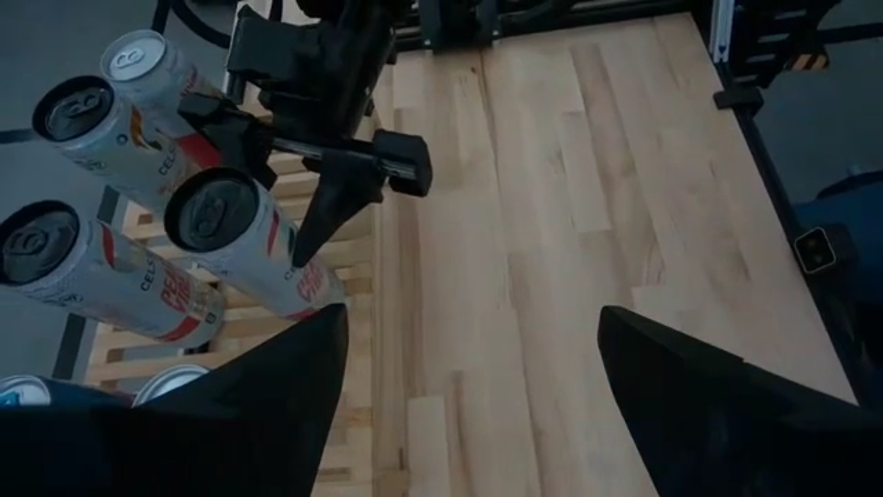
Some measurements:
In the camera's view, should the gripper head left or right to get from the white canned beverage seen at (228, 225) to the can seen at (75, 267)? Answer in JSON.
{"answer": "left"}
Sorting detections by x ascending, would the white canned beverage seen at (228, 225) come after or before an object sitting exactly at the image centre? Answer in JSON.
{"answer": "before"}
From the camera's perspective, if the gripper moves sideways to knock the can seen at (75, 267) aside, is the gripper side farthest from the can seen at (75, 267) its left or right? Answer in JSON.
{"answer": "right"}
